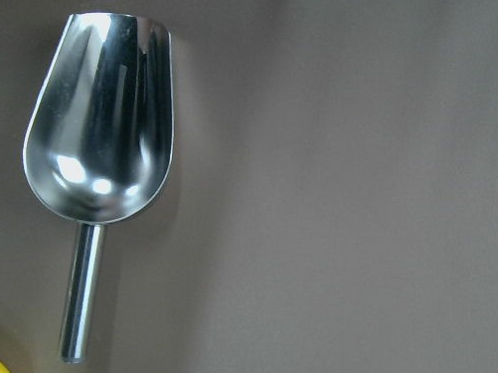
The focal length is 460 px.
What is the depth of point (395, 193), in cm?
33.5
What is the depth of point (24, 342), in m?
0.363
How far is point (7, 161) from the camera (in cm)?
34.1
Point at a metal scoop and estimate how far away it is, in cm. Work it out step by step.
Pixel: (96, 146)
Edge pixels: (24, 162), (147, 203)
Apparent size = √((147 − 24)² + (203 − 162)²) = 130 px
Actual size ≈ 8.3 cm
Distance = focal length × actual size ÷ apparent size = 460 × 8.3 ÷ 130 = 29.4 cm
